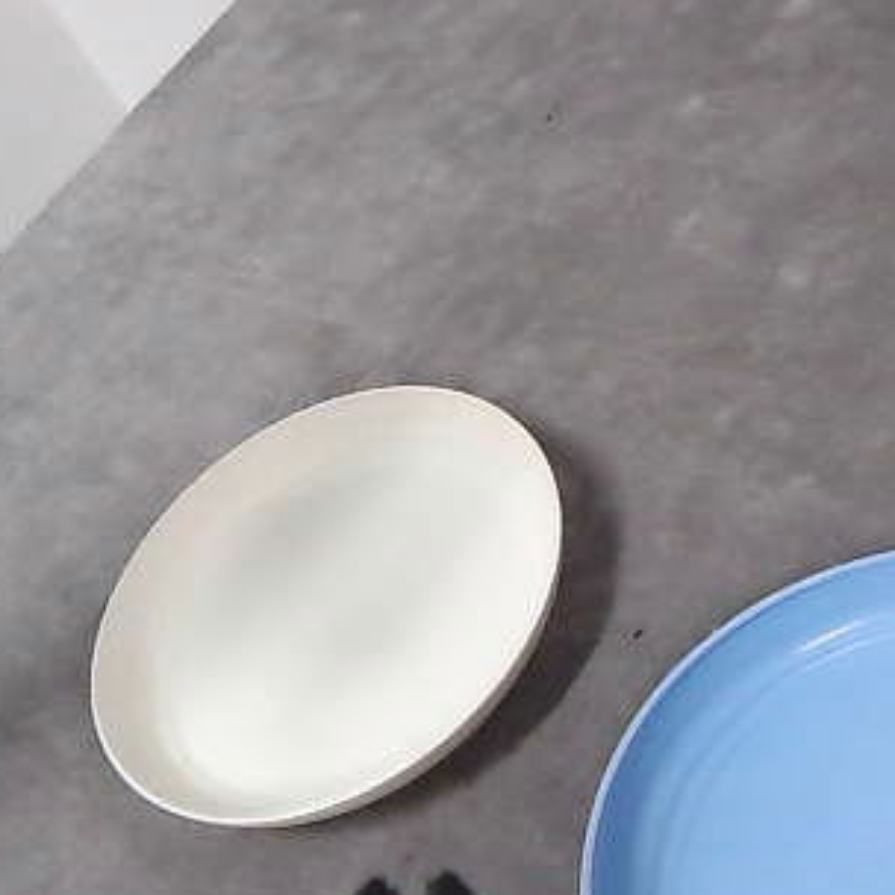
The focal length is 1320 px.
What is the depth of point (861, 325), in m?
0.487
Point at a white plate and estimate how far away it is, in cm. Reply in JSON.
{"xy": [340, 593], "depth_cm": 52.4}
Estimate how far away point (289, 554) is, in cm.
55.4
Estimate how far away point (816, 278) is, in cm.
51.0
